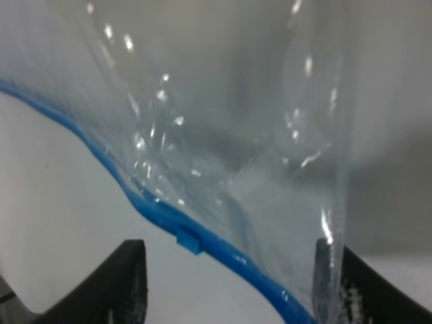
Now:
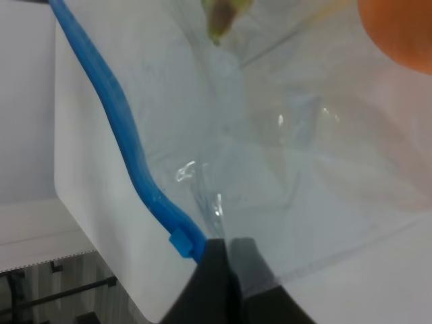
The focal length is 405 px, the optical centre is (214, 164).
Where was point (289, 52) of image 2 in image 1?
out of view
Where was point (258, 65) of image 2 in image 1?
out of view
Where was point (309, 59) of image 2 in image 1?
out of view
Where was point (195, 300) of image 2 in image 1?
on the gripper
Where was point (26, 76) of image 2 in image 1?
out of view
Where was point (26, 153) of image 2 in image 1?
out of view
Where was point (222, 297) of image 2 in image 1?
on the gripper
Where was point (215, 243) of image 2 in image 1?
on the gripper
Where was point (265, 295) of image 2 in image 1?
on the gripper
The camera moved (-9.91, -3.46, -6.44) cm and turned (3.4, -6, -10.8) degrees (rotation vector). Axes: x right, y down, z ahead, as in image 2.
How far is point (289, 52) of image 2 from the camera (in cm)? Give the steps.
In image 1: out of view, so can't triangulate
Depth by eye ≈ 27.1 cm
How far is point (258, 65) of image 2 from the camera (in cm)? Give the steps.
In image 1: out of view, so can't triangulate
Depth by eye ≈ 29.2 cm
